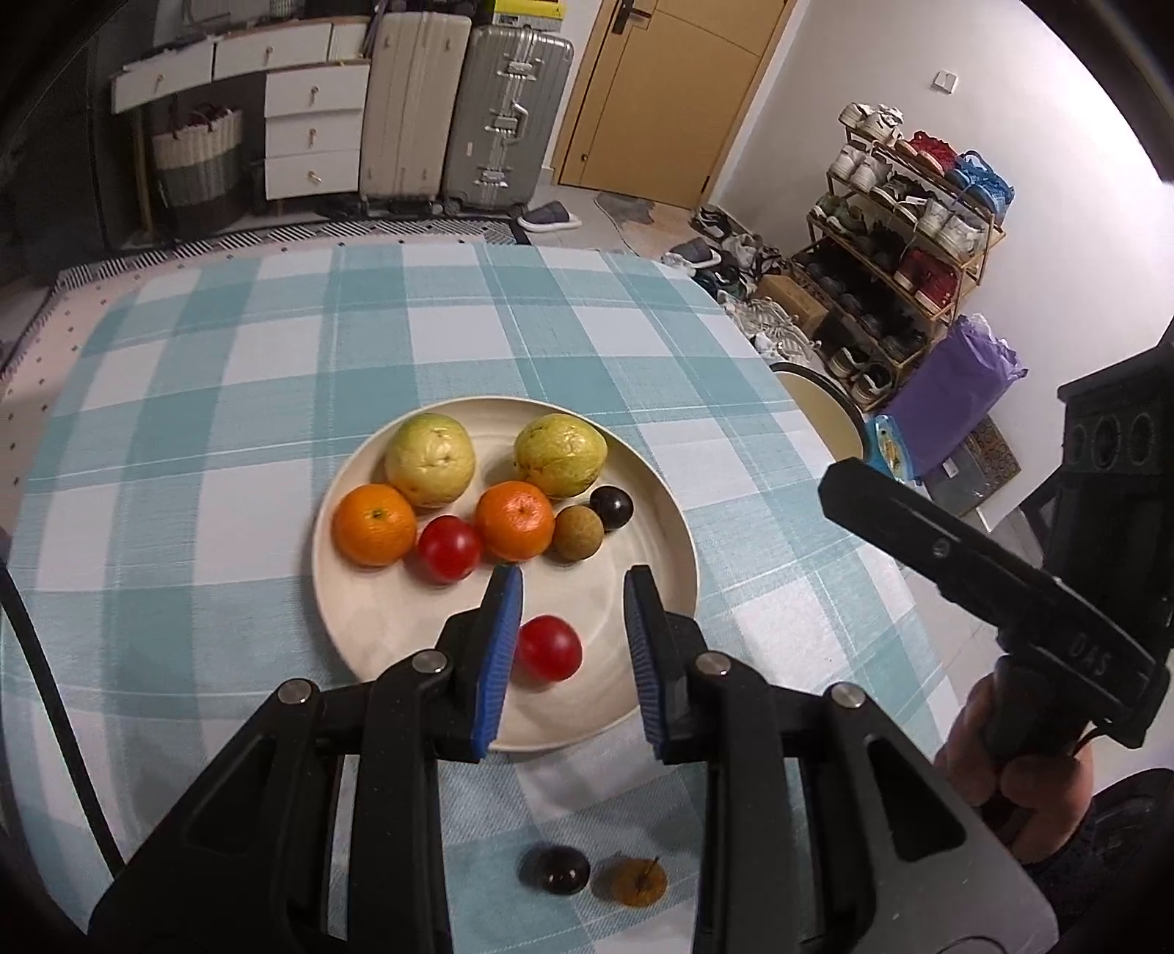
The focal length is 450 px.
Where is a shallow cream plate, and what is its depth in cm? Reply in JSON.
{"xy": [381, 614], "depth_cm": 19.5}
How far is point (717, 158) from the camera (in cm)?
198.5
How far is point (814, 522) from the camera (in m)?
0.321
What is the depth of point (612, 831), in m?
0.160
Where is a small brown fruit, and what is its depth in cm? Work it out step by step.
Position in the image: (577, 525)
Edges: (574, 561), (583, 506)
Size in pixels = √((583 - 574)² + (561 - 506)²) = 56 px
Real size ≈ 2.9 cm
Distance = focal length × real size / size in pixels = 450 × 2.9 / 56 = 23.3 cm
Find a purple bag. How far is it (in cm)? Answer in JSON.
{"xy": [943, 389], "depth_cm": 104.5}
